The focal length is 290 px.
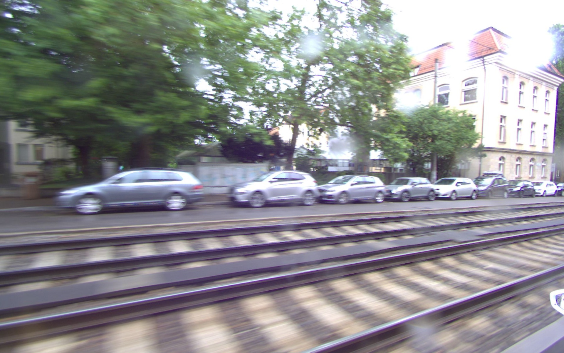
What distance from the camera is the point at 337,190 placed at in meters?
14.3

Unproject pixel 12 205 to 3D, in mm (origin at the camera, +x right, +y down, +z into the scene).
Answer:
(-9344, 898, 9952)

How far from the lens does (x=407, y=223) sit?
28.6 feet

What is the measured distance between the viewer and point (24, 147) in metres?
27.1

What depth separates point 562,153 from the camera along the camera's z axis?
55678 millimetres

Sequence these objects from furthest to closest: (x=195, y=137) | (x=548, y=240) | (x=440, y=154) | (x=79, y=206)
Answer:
(x=440, y=154) → (x=195, y=137) → (x=79, y=206) → (x=548, y=240)

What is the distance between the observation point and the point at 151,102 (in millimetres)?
10381

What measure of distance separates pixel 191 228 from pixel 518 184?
28716mm

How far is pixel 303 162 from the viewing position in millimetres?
24225

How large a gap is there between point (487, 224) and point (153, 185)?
11.1 metres

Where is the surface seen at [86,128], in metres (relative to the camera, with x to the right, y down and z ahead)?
(-7.16, -1.75, 10.46)

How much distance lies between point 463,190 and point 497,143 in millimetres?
16890

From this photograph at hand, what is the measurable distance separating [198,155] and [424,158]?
1833cm

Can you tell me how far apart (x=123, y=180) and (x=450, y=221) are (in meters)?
10.3

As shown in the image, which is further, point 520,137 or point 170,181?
point 520,137

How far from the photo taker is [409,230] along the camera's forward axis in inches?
294

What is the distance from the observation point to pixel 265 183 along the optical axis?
12230 mm

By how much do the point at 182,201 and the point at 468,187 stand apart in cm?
1946

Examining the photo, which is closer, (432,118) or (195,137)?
(195,137)

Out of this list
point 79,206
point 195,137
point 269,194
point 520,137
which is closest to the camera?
point 79,206

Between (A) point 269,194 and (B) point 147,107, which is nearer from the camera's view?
(B) point 147,107

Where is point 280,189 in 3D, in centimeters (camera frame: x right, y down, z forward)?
(-16, 45, 1247)

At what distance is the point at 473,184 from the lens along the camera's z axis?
20836 millimetres
